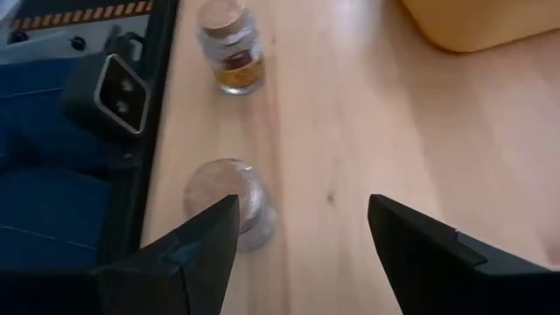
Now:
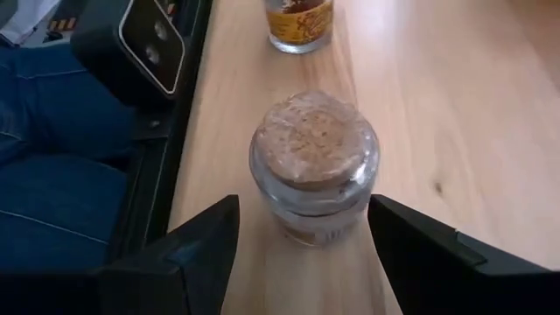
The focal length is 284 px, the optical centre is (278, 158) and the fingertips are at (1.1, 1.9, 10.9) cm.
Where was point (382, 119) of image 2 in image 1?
[296, 146]
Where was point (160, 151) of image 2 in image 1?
[133, 178]
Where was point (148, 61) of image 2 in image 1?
[119, 112]
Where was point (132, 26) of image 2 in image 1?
[106, 90]
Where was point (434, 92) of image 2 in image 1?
[333, 124]
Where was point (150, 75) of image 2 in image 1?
[121, 123]
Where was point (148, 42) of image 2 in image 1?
[119, 98]
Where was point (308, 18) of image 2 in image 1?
[242, 72]
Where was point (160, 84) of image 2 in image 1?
[130, 127]
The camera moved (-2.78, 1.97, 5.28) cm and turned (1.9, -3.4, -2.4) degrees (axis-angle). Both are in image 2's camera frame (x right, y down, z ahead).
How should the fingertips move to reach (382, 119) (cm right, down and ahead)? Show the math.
Same point in image 1: (296, 146)
Lens distortion: small
With the camera's turn undone = (296, 146) rotated by (-1.9, 3.4, 2.4) degrees = (313, 157)
Shift in x = 313 − 382 = -69 px
Pixels from centre = 313 − 278 = 35 px
Depth = (focal length × move right − pixels from centre × move ahead) / shift = (284 × (-2.78) − 35 × 5.28) / (-69) = (-789.52 − 184.8) / (-69) = -974.32 / (-69) = 14.1 cm
Right of the camera = (x − centre x) × depth / focal length = (382 − 278) × 14.1 / 284 = 5.2 cm
Down from the camera = (y − centre y) × depth / focal length = (119 − 158) × 14.1 / 284 = -1.9 cm
Offset = (right, down, depth) − fingertips = (5.2, -1.9, 14.1) − (1.1, 1.9, 10.9) = (4.1, -3.8, 3.2) cm
Would the fingertips close on that exact spot? no
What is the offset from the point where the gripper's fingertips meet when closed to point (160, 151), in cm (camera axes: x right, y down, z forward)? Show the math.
Same point in image 1: (133, 178)
Lens distortion: small
With the camera's turn undone = (133, 178) rotated by (-1.9, 3.4, 2.4) degrees = (152, 181)
Shift in y = 181 − 151 = 30 px
Pixels from centre = 181 − 158 = 23 px
Depth = (focal length × move down − pixels from centre × move ahead) / shift = (284 × 1.97 − 23 × 5.28) / 30 = (559.48 − 121.44) / 30 = 438.04 / 30 = 14.6 cm
Right of the camera = (x − centre x) × depth / focal length = (160 − 278) × 14.6 / 284 = -6.1 cm
Down from the camera = (y − centre y) × depth / focal length = (151 − 158) × 14.6 / 284 = -0.4 cm
Offset = (right, down, depth) − fingertips = (-6.1, -0.4, 14.6) − (1.1, 1.9, 10.9) = (-7.2, -2.3, 3.7) cm
Would the fingertips close on that exact spot? no
